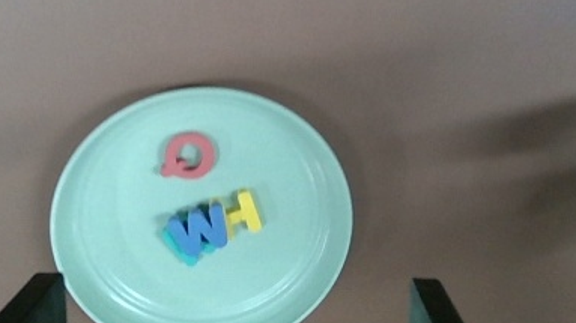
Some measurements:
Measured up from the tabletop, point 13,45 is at 0.000 m.
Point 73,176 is 0.017 m above the tabletop.
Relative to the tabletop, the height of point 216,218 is 0.019 m.
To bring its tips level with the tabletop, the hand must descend 0.236 m.
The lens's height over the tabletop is 0.377 m.
